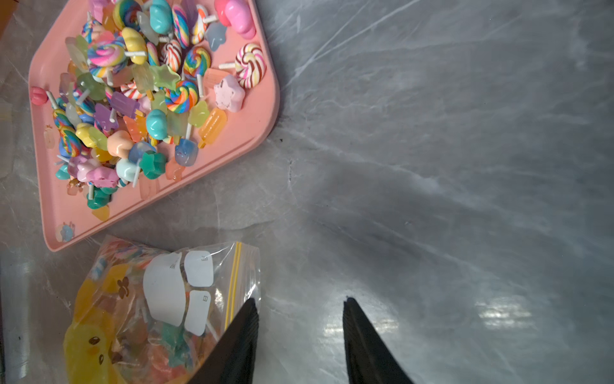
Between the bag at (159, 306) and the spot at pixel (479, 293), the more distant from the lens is the bag at (159, 306).
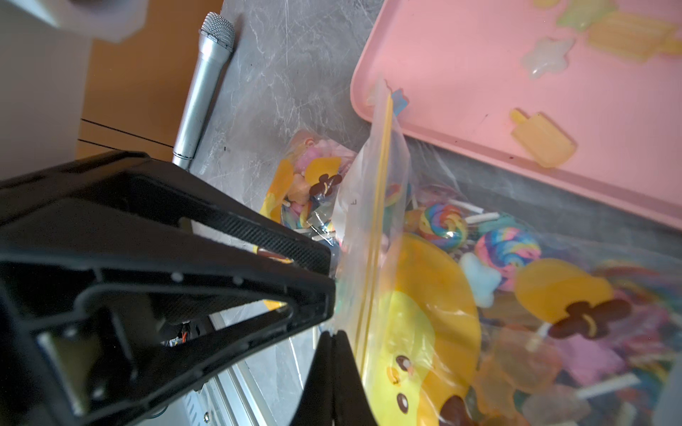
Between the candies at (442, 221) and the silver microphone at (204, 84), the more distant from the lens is the silver microphone.
